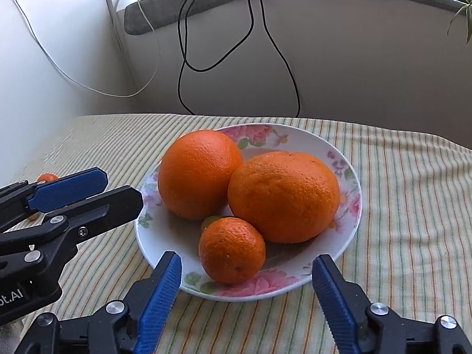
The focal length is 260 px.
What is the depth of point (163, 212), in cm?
20.1
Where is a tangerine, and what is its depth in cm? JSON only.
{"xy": [232, 250], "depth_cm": 13.1}
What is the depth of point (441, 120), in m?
0.381
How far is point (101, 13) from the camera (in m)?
0.420
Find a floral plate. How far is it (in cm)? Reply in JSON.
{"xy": [350, 175], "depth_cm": 18.7}
